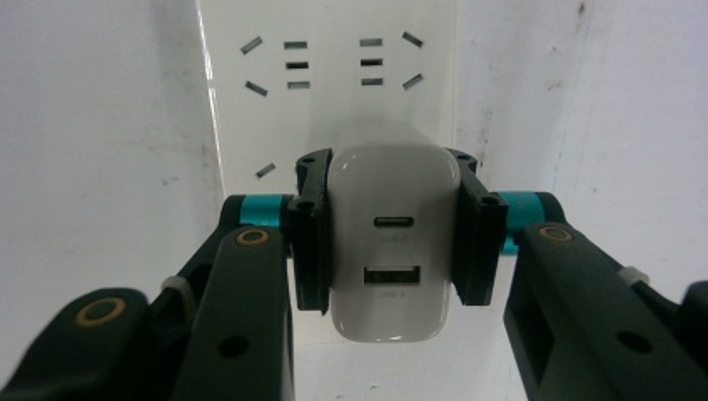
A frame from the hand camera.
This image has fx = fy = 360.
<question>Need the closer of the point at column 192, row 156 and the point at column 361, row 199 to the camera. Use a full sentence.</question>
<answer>Comparing the point at column 192, row 156 and the point at column 361, row 199, the smaller distance from the camera belongs to the point at column 361, row 199.</answer>
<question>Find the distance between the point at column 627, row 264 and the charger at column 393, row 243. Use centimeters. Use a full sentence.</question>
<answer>The segment joining the point at column 627, row 264 and the charger at column 393, row 243 has a length of 18.6 centimeters.</answer>
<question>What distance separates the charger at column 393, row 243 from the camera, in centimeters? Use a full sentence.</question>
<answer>The distance from the camera to the charger at column 393, row 243 is 7.0 centimeters.</answer>
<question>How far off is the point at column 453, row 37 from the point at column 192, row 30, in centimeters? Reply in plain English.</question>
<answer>Straight-line distance, the point at column 192, row 30 to the point at column 453, row 37: 10.0 centimeters.</answer>
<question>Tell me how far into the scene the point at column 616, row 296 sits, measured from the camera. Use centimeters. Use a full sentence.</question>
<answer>The point at column 616, row 296 lies at roughly 5.0 centimeters from the camera.</answer>
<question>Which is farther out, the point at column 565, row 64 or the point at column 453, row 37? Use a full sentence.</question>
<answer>In terms of distance to the camera, between the point at column 565, row 64 and the point at column 453, row 37 the larger belongs to the point at column 565, row 64.</answer>
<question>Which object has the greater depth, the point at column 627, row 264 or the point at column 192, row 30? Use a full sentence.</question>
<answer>Between the point at column 192, row 30 and the point at column 627, row 264, the one that lies farther from the camera is the point at column 627, row 264.</answer>
